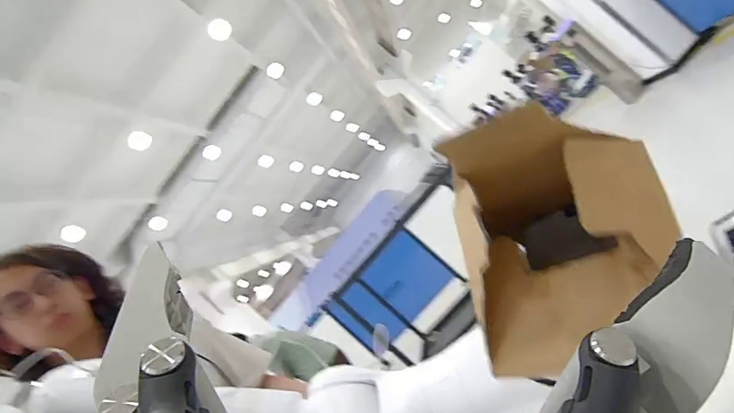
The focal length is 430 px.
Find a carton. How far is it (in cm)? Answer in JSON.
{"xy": [565, 219], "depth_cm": 19.2}
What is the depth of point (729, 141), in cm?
232.4
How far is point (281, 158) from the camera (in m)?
5.96
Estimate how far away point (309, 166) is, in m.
6.05
